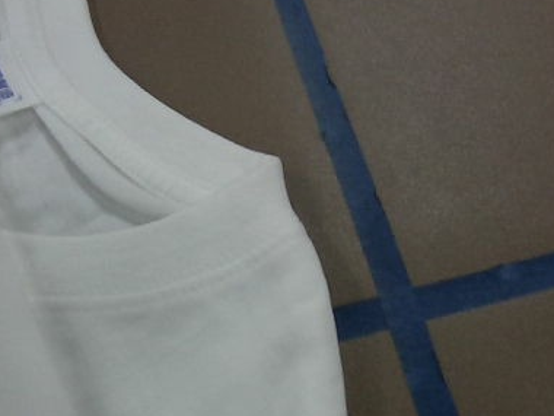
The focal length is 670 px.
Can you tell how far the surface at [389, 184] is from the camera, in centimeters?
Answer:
I'd say 20.1 centimeters.
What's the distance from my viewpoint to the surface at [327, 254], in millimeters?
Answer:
190 millimeters.
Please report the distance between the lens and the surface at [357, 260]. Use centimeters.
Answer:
Estimated at 19.0 centimeters.
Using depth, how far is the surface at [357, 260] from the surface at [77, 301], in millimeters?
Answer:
I'd say 79 millimeters.
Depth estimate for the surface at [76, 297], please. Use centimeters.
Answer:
I'd estimate 18.6 centimeters.
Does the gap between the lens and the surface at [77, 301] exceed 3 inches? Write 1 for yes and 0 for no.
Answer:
1
